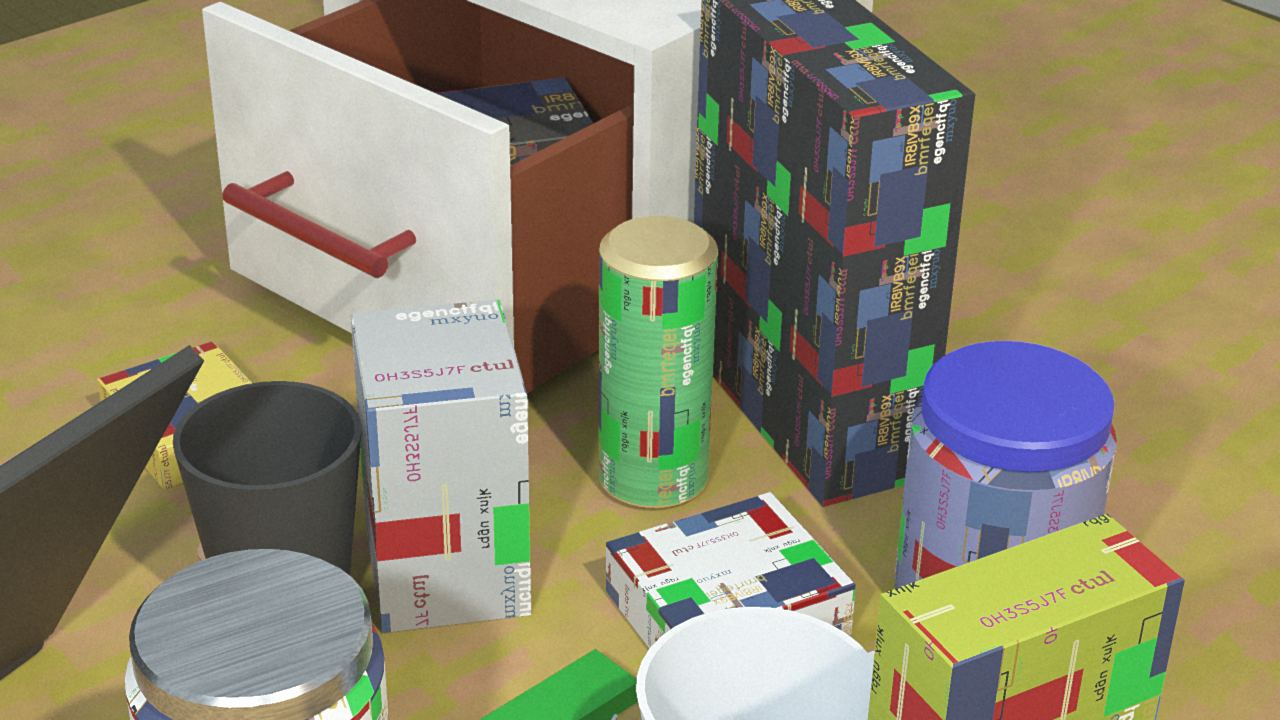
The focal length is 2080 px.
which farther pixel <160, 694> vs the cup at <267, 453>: The cup at <267, 453>
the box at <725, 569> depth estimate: 35.5 inches
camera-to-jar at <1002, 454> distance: 33.2 inches
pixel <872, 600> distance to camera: 36.7 inches
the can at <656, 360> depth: 36.7 inches
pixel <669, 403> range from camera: 37.3 inches
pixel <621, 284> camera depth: 36.1 inches
